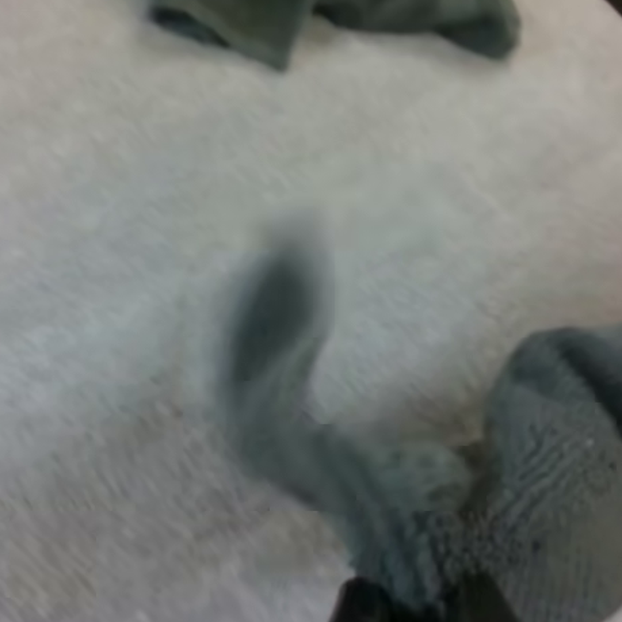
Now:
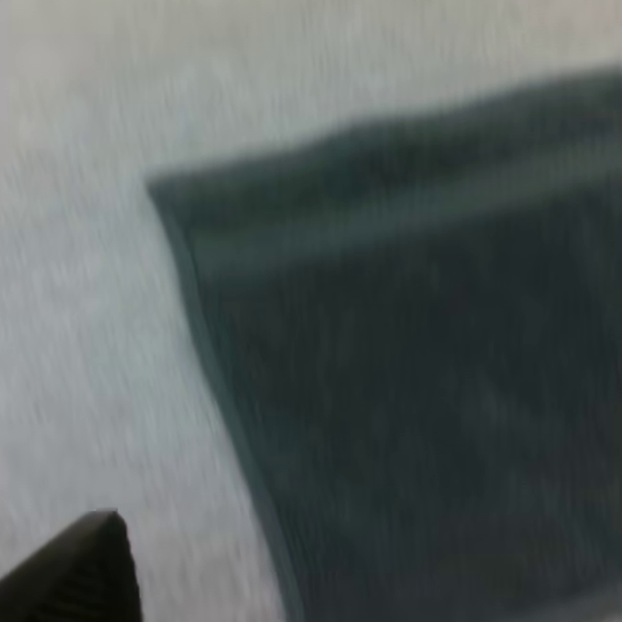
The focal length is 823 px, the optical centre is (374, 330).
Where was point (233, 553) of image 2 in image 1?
out of view
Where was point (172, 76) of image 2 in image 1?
out of view
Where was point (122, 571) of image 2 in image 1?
on the gripper
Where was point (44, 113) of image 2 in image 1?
out of view
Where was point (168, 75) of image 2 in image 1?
out of view
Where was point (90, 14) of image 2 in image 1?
out of view
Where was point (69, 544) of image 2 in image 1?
on the gripper
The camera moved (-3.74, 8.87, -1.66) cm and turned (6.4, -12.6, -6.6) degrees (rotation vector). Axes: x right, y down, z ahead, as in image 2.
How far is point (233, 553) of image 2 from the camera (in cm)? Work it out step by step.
Match in image 1: out of view, so can't triangulate
Depth by eye ~ 29.4 cm
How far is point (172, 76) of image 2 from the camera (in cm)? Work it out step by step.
Match in image 1: out of view, so can't triangulate
Depth by eye ~ 35.3 cm
